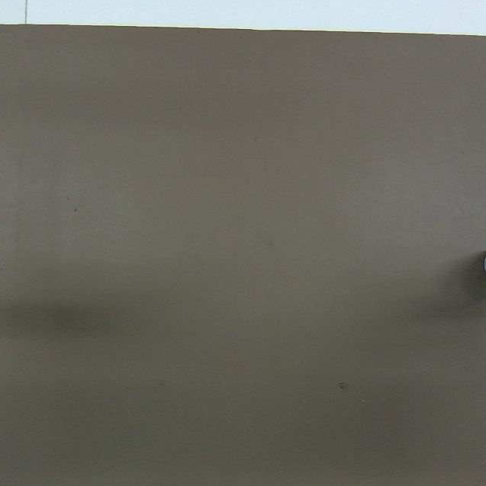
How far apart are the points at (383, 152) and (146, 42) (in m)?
0.444
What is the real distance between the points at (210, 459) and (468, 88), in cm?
74.9
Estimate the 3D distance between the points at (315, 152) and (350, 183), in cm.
7.9
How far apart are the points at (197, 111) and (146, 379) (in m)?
0.452
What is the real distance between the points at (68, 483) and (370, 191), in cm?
67.6
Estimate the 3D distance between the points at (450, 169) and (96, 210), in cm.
59.5
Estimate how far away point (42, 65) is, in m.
0.879
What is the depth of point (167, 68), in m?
0.881
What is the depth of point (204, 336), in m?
0.843
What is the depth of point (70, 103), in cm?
87.7
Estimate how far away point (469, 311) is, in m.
0.846
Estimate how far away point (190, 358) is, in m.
0.842
